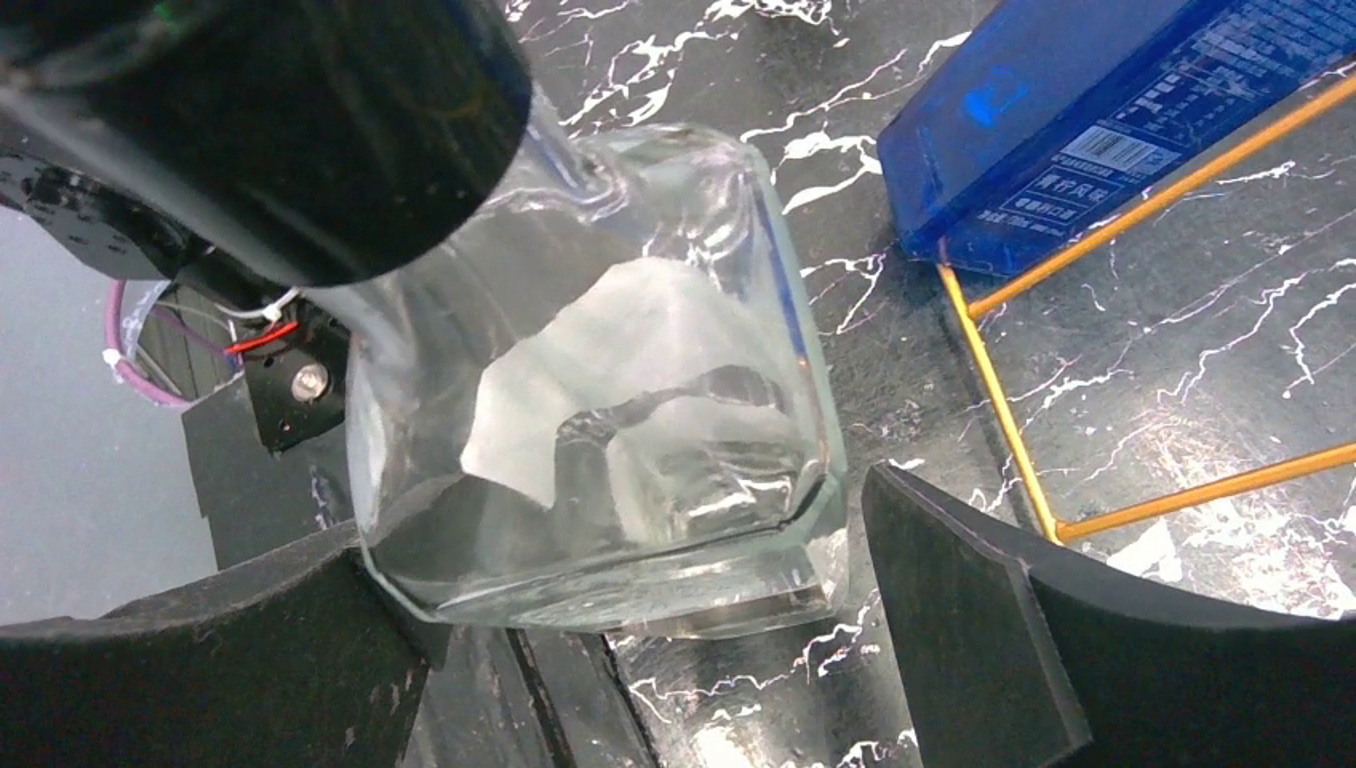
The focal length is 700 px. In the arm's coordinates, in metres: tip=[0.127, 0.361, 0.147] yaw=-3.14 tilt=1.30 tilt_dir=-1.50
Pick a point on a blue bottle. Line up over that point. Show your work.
Blue bottle: at (1089, 88)
Spot straight below the gripper: (740, 571)
Offset right in the picture ≈ 0.120 m
Offset up in the picture ≈ 0.109 m
Picture right, in the arm's axes = (cos(yaw), sin(yaw)) = (cos(-3.14), sin(-3.14)) = (-1.000, -0.002)
Picture up, in the arm's axes = (-sin(yaw), cos(yaw)) = (0.002, -1.000)
Move = offset right × picture right + offset up × picture up = 0.120 × (-1.000, -0.002) + 0.109 × (0.002, -1.000) = (-0.120, -0.109) m
Goal = tip + move = (0.127, 0.361) + (-0.120, -0.109) = (0.007, 0.252) m
Distance to move = √((-0.120)² + (-0.109)²) = 0.162 m
Already lined up (within 0.02 m)? 0.162 ≥ 0.02, so no
